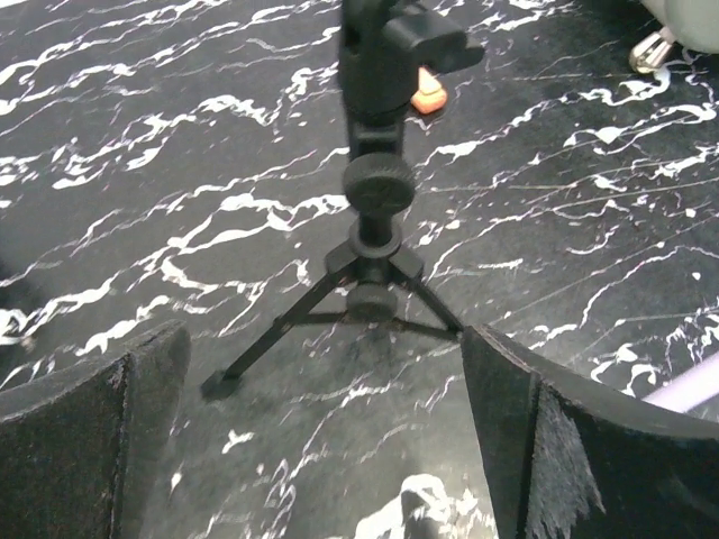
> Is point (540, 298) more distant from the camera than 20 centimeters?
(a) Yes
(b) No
(a)
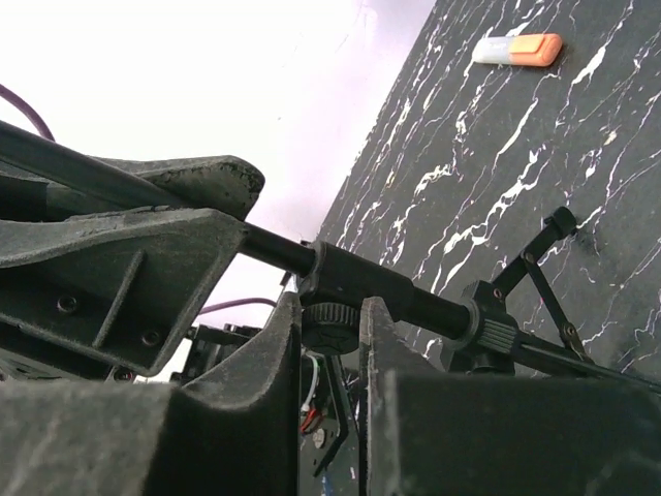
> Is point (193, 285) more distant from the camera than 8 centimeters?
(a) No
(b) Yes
(b)
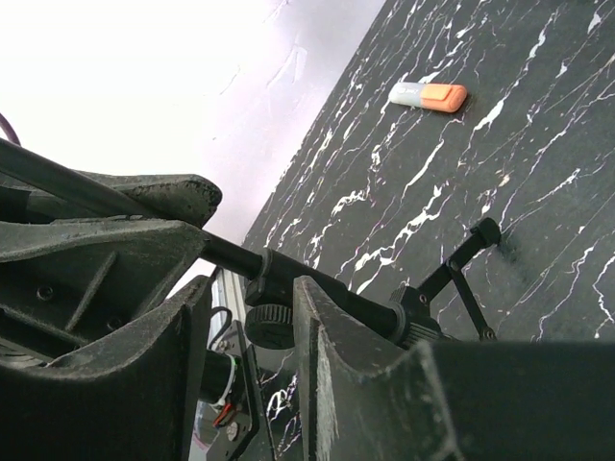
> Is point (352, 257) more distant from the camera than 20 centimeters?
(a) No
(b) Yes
(b)
